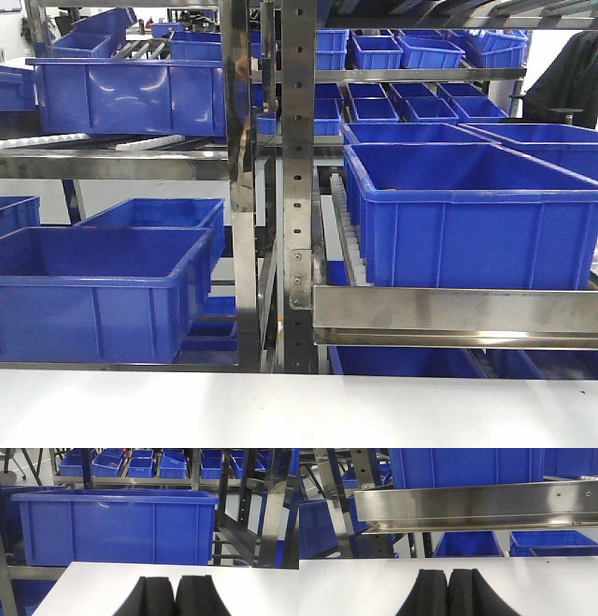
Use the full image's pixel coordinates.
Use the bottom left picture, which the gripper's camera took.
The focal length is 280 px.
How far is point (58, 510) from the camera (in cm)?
63.2
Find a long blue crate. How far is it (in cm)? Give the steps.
Location: (113, 528)
Edge pixels: (22, 528), (213, 526)
Size in the image = √((213 − 22)² + (528 − 526)²) = 191 px
Physical size ≈ 43.9 cm
Depth = focal length × physical size / size in the image = 280 × 43.9 / 191 = 64.4 cm
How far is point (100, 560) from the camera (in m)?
0.66
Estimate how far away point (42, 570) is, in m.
0.68
